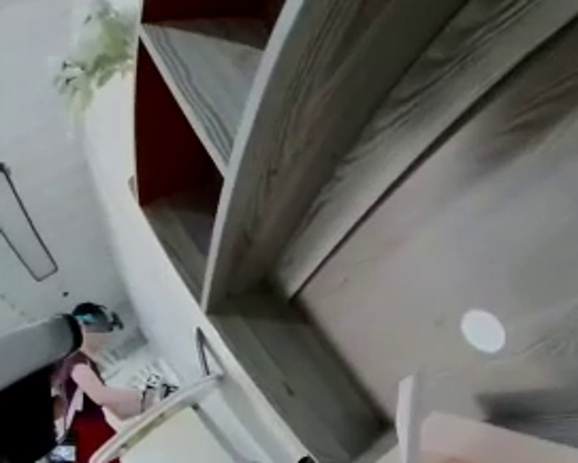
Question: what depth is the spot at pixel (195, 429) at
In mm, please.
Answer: The depth is 921mm.

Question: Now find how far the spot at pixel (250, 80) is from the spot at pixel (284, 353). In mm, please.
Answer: approx 377mm

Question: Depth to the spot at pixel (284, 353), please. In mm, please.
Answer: Approximately 499mm.

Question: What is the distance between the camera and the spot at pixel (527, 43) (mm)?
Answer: The camera is 169mm from the spot at pixel (527, 43).

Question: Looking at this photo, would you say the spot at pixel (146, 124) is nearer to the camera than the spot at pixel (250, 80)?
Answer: No

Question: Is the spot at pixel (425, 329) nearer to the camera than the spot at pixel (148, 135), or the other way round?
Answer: It looks like the spot at pixel (425, 329) is nearer.

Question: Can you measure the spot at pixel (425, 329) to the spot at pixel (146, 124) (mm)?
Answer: About 431mm.

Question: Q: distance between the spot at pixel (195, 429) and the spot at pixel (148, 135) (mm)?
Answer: I'd say 865mm.

